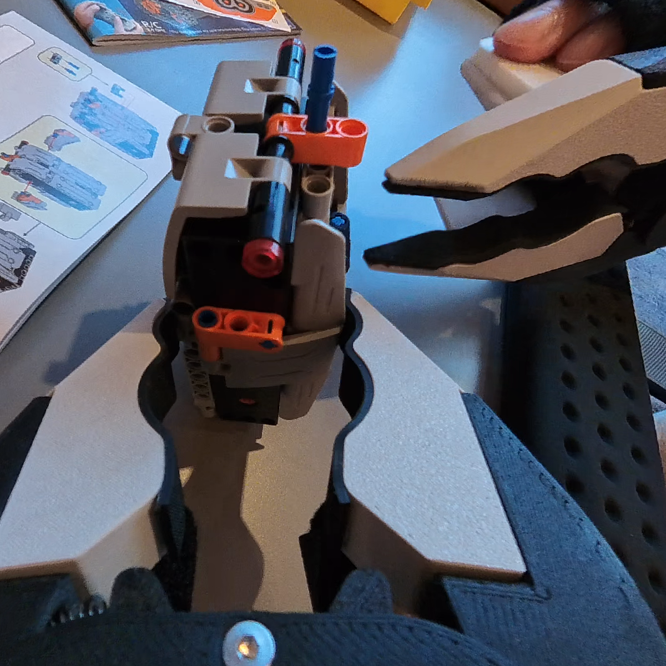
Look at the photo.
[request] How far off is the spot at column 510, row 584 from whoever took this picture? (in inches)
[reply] 2.6
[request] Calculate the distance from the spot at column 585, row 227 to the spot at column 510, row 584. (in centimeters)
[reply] 14.5
